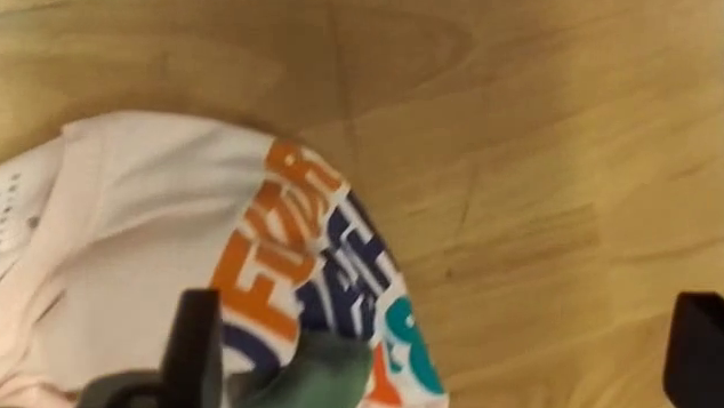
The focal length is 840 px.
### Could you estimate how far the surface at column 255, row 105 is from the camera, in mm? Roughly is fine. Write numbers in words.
Three hundred eighty-one millimetres

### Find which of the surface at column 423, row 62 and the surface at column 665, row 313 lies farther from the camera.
The surface at column 665, row 313

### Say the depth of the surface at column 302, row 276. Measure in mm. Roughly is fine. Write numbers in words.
Three hundred fifty-two millimetres

